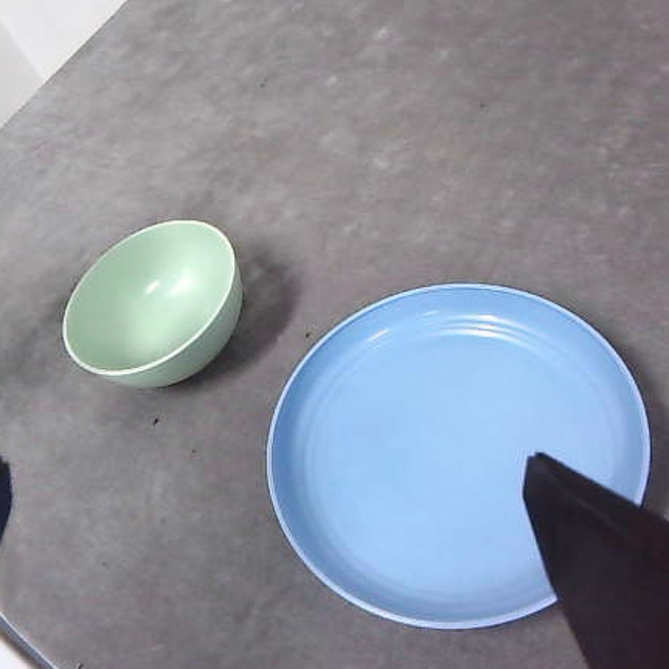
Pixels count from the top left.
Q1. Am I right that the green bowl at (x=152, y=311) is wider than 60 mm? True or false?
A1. True

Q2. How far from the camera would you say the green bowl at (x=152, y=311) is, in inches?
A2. Maybe 21.6 in.

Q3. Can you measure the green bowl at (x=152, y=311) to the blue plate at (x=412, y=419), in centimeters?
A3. 23.3 cm

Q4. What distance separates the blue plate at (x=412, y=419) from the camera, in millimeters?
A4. Its depth is about 409 mm.

